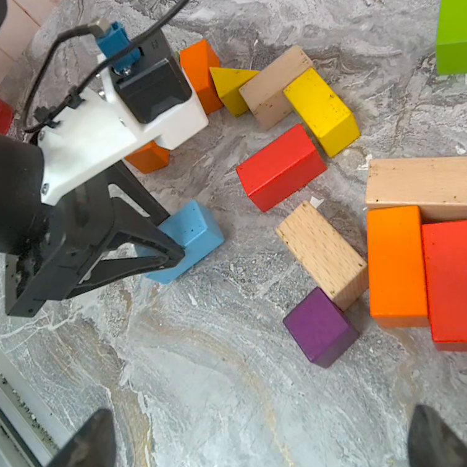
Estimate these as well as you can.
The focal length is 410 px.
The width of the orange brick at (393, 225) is 29 millimeters.
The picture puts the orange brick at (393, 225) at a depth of 241 millimeters.
